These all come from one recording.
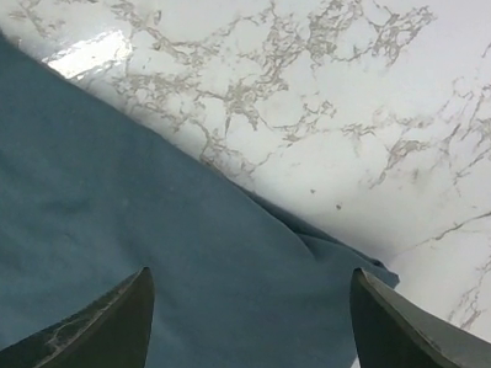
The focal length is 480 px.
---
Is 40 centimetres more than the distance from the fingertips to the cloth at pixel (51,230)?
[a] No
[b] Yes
b
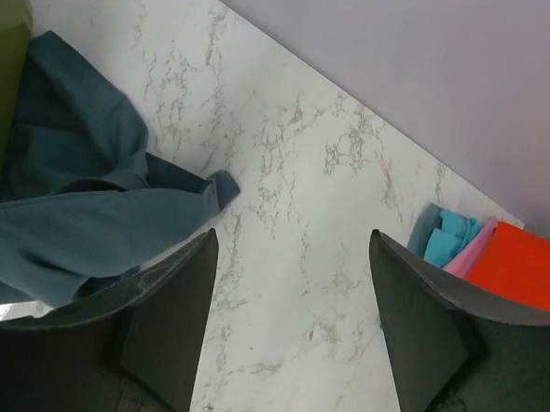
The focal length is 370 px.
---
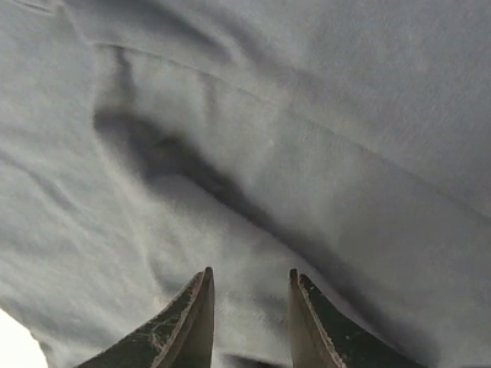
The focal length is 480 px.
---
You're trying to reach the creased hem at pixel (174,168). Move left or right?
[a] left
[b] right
a
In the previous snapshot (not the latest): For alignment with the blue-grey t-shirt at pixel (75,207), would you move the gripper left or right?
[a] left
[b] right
a
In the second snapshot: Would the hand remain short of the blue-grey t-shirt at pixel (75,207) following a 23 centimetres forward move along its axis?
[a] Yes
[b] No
b
